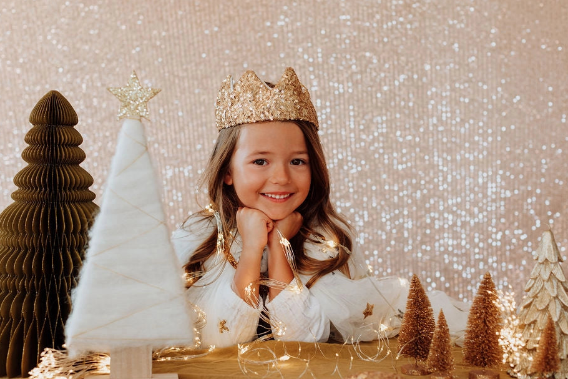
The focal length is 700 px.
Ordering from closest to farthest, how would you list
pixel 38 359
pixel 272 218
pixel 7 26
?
1. pixel 38 359
2. pixel 272 218
3. pixel 7 26

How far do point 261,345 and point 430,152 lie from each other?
1086 millimetres

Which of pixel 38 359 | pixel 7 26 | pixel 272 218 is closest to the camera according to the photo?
pixel 38 359

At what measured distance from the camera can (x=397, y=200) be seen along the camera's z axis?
2318mm

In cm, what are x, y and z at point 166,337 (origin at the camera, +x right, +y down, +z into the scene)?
(-20, 25, 119)

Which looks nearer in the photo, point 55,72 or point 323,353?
point 323,353

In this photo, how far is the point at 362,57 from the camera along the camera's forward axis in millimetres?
2328

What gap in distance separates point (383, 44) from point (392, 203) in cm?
53

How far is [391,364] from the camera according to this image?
55.7 inches

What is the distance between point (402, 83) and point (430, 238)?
517mm

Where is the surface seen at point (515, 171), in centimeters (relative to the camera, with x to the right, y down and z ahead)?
(76, -6, 233)

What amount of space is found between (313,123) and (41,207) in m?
0.64

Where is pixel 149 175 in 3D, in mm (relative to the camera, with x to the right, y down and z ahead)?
(-235, -25, 1228)

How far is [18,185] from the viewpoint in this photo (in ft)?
4.44

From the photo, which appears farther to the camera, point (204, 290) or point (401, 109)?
point (401, 109)

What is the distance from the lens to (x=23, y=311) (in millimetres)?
1273

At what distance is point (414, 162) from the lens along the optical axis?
2326mm

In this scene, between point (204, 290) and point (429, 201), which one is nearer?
point (204, 290)

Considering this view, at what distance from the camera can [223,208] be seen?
1706mm

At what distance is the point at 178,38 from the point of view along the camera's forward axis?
2300 mm

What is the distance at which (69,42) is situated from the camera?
2268 mm

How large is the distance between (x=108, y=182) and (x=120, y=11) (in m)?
1.23

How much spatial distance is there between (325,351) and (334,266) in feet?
0.74
